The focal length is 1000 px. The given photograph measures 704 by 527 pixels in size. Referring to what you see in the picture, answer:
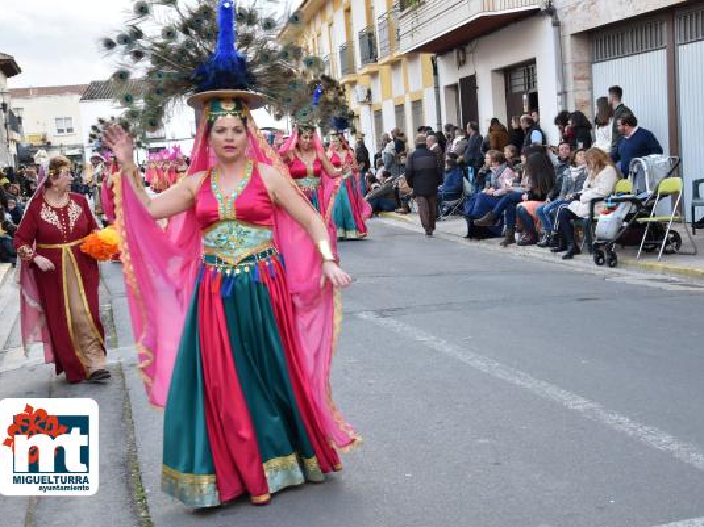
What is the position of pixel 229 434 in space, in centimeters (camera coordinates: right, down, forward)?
(-58, 82, 477)

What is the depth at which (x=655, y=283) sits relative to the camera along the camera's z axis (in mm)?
11164

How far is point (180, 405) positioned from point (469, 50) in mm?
21864

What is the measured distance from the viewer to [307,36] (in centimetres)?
608

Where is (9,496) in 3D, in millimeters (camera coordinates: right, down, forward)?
(-1845, 1256, 5414)

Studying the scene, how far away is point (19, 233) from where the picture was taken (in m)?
7.93

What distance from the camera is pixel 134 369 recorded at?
326 inches

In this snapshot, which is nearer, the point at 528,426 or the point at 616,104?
the point at 528,426

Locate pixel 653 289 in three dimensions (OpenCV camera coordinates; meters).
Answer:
(3.23, 0.28, 10.64)

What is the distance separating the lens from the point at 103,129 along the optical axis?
17.1ft

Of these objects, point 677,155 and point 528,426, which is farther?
point 677,155

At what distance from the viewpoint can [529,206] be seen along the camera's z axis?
15.4 meters

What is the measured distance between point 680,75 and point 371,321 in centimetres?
884

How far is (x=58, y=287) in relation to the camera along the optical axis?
8048 mm

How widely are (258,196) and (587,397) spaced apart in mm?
2613

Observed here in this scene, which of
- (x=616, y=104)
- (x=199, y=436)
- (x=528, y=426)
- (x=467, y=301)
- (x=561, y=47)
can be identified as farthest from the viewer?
(x=561, y=47)

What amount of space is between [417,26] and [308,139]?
520 inches

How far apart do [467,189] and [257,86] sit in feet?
51.8

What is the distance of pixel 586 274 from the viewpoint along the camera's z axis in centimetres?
1230

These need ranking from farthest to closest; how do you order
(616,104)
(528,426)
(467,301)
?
(616,104), (467,301), (528,426)

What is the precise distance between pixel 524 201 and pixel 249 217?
11.2 m

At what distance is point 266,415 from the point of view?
4.84m

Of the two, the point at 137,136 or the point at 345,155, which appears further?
the point at 345,155
